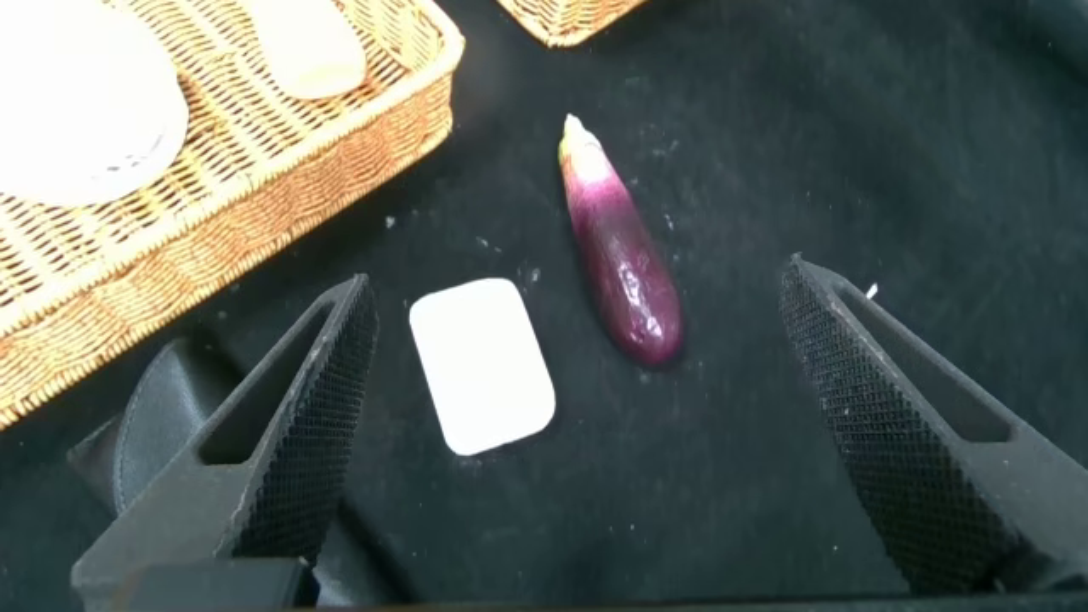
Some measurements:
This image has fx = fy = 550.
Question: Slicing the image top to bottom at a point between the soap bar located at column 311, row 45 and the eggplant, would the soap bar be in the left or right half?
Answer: left

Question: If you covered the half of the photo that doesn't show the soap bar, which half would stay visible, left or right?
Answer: left

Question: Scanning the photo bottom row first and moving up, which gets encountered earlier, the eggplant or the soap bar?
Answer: the eggplant

